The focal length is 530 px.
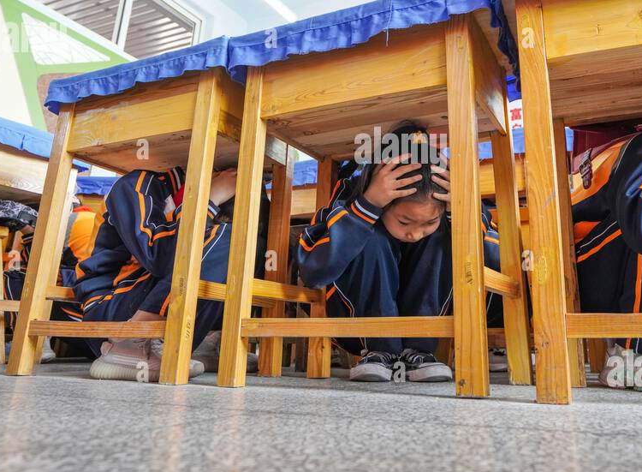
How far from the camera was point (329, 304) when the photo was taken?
1.50m

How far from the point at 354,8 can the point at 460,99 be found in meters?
0.32

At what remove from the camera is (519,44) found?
2.89 ft

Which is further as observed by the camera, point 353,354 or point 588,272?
point 353,354

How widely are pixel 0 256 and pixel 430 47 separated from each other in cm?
178

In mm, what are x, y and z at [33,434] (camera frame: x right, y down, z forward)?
(-248, 173, 535)

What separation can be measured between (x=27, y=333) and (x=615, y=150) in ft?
4.63

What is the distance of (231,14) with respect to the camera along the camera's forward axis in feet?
20.7

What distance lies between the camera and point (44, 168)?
1.98 meters

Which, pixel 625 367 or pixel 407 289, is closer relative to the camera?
pixel 625 367

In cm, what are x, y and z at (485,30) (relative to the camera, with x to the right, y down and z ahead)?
(34, -42, 103)

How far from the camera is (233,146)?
150 centimetres

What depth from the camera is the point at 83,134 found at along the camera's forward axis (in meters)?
1.49

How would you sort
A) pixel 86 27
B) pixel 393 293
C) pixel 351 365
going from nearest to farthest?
pixel 393 293 < pixel 351 365 < pixel 86 27

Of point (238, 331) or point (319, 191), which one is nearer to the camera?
point (238, 331)

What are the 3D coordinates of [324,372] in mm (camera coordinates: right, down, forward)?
(20, 360, 1482)

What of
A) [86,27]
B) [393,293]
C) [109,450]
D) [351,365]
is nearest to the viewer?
[109,450]

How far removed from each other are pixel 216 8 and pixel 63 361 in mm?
4999

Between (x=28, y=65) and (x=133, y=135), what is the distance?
10.5 feet

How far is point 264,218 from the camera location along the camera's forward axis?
1642 mm

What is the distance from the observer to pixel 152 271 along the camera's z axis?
145cm

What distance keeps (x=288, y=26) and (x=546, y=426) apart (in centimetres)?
92

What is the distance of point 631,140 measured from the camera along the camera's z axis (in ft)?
3.34
